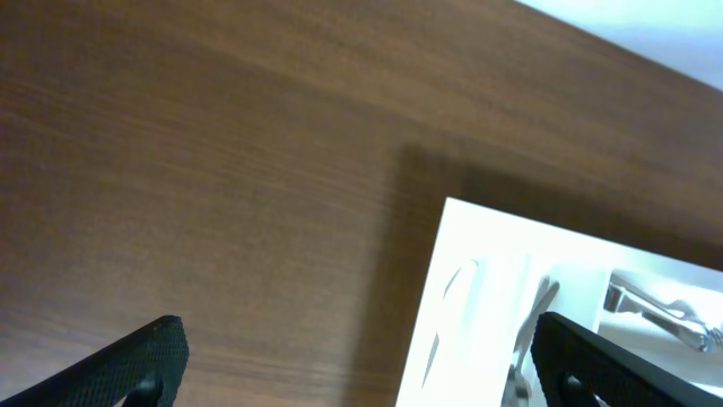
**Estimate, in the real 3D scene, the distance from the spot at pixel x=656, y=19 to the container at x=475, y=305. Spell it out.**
thirty-three centimetres

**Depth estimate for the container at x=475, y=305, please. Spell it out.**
thirty-six centimetres

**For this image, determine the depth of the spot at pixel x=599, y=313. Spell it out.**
thirty-four centimetres

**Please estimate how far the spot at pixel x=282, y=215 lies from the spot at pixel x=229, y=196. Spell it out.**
five centimetres

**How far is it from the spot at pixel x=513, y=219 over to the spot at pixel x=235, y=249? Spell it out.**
twenty-four centimetres

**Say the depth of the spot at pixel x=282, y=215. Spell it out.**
thirty-three centimetres

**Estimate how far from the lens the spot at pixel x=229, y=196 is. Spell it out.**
thirty-two centimetres

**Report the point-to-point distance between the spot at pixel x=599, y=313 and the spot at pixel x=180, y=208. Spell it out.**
thirty-nine centimetres

